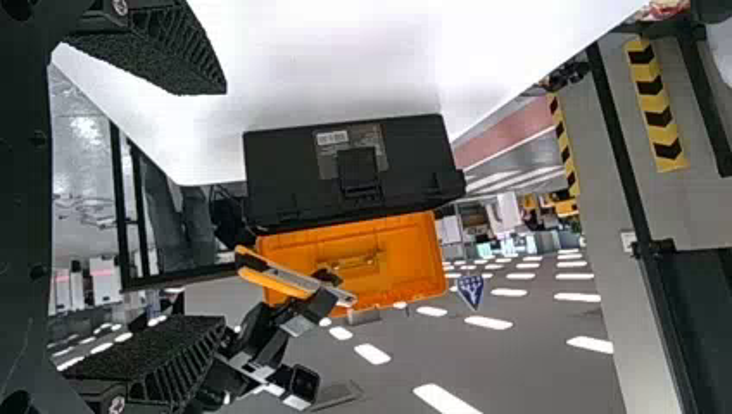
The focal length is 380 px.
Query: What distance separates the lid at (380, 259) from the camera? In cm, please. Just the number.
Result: 78
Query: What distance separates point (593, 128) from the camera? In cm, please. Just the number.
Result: 244
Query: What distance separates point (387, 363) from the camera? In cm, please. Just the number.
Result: 532
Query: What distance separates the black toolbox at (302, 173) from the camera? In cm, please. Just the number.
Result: 57
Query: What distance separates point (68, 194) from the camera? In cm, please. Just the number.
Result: 328
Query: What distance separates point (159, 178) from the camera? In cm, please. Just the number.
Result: 226
